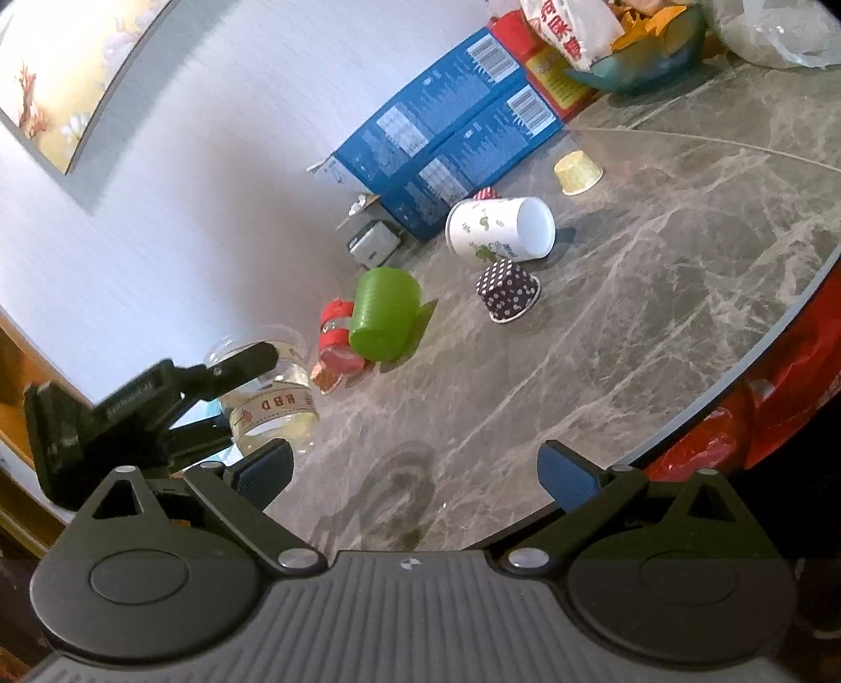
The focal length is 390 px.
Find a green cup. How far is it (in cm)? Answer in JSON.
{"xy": [387, 302], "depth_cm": 38.9}
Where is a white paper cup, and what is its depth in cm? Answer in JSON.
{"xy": [515, 228], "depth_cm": 28.8}
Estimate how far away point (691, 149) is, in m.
0.236
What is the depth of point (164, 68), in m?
0.579
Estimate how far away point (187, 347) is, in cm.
95.3
